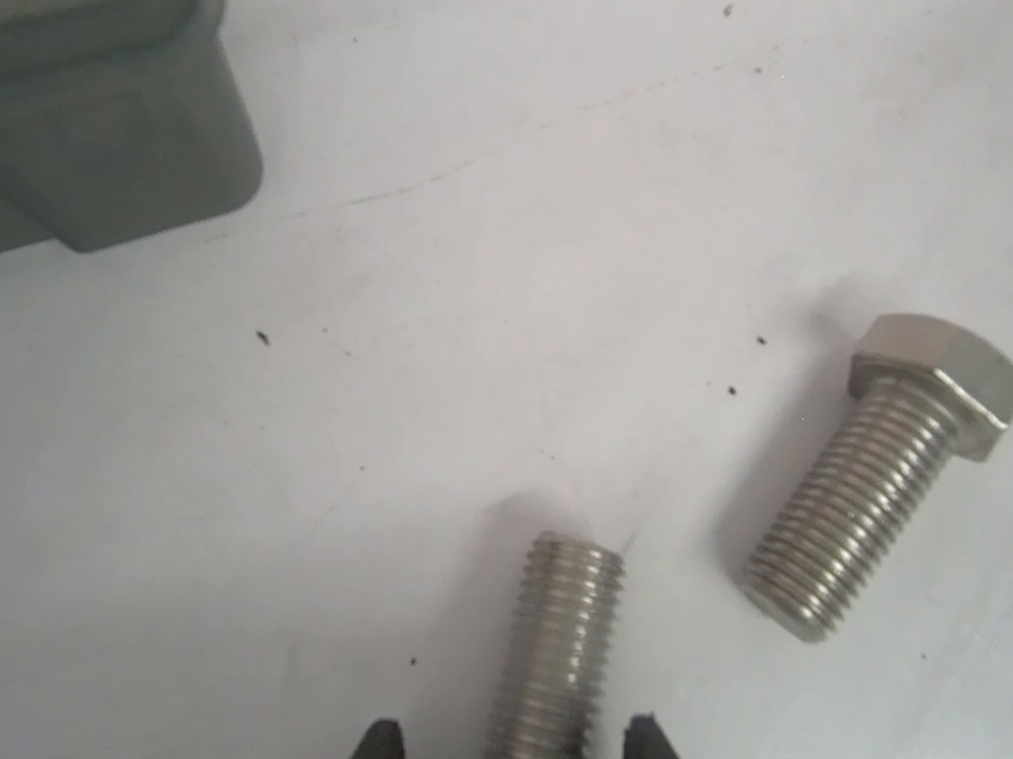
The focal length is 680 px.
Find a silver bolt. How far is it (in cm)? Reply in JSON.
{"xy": [931, 378], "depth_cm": 10.2}
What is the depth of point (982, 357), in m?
0.102
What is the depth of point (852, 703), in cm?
11.1
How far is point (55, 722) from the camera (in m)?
0.097
